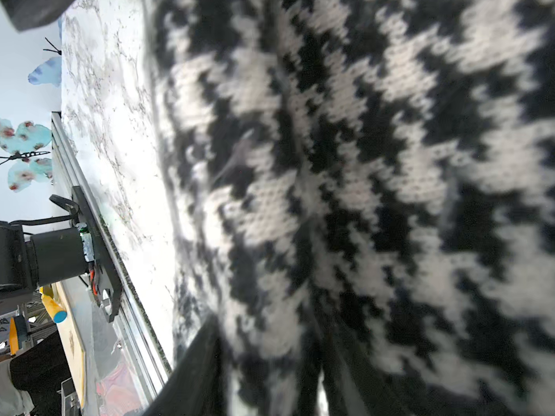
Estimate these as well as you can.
1. For alignment with the cloth @ (398, 109), is a left correction of the hand required? True or false?
False
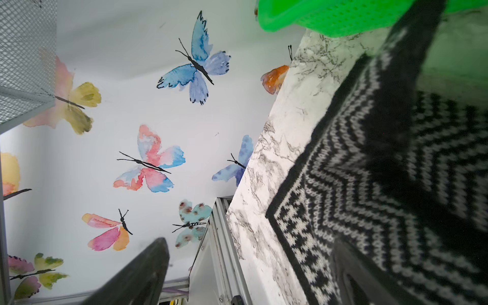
2. For alignment with the green basket @ (338, 18), is a left correction of the hand required? True or false?
False
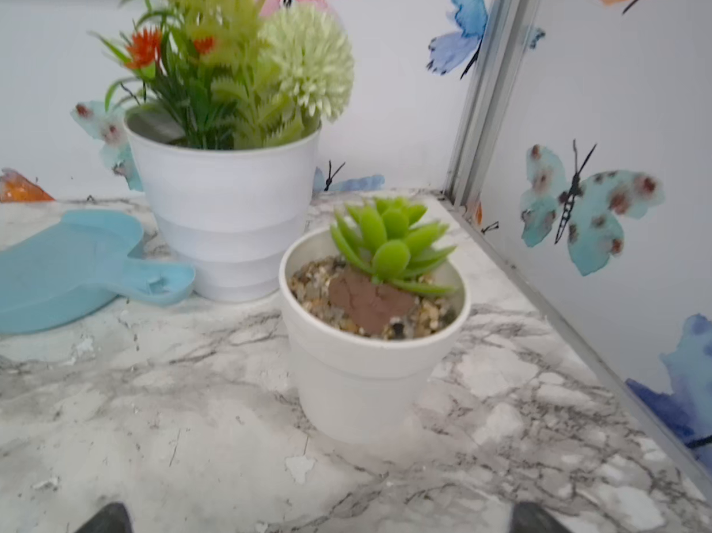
3. For alignment with the small artificial plant @ (389, 249), is a left correction of the hand required? True or false?
False
